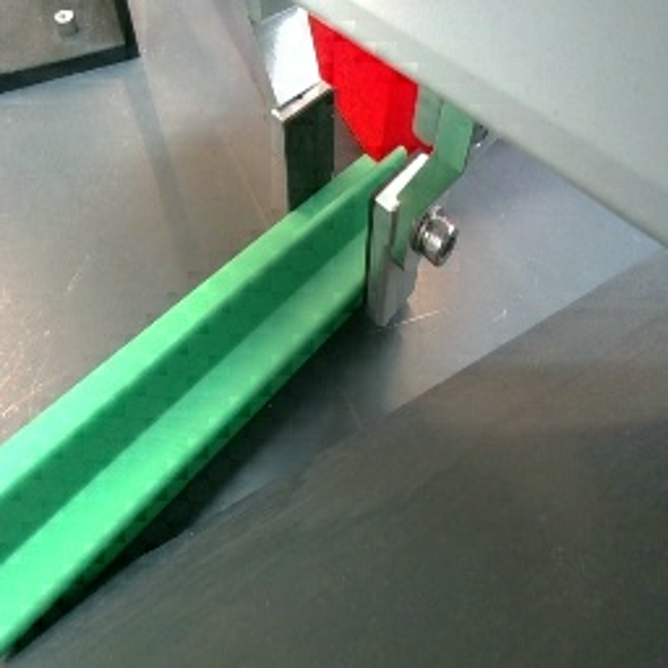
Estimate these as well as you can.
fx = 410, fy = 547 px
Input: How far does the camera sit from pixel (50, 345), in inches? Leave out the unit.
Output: 5.5
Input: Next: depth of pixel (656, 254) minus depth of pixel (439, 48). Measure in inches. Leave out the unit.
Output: 3.8
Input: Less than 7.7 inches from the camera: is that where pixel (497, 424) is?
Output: Yes
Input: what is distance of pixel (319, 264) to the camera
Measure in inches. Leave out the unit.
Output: 5.8
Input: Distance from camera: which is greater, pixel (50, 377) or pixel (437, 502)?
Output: pixel (50, 377)
